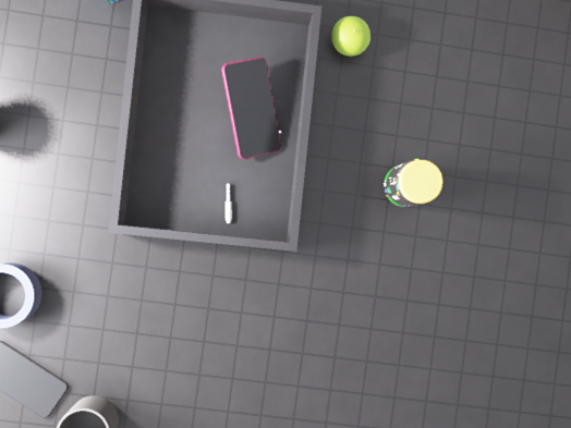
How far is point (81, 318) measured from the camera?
1233mm

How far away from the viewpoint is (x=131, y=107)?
1182 mm

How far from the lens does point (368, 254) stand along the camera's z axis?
1.266 meters

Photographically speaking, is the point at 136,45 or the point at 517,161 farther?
the point at 517,161

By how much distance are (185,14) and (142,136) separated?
0.220 m

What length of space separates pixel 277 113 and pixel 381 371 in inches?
18.90

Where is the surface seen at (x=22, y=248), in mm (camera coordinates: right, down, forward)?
(-437, 58, 1229)

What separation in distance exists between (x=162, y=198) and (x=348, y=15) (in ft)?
1.470

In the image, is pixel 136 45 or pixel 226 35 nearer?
pixel 136 45

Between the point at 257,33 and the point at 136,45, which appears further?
the point at 257,33

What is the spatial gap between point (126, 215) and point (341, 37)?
46.4 cm

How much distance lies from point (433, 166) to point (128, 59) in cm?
51.1

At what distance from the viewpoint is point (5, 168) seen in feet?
4.036

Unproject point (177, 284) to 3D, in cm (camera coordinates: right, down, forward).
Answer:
(-18.3, 12.0, 124.4)

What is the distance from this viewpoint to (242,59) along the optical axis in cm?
125.5

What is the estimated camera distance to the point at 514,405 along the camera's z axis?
127.8 cm

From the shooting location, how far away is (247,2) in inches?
46.65

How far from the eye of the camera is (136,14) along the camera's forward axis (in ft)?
3.850

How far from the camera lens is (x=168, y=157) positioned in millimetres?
1244

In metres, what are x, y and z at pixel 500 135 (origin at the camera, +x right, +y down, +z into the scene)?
(0.379, -0.138, 1.284)

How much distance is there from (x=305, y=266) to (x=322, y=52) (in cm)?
36.9
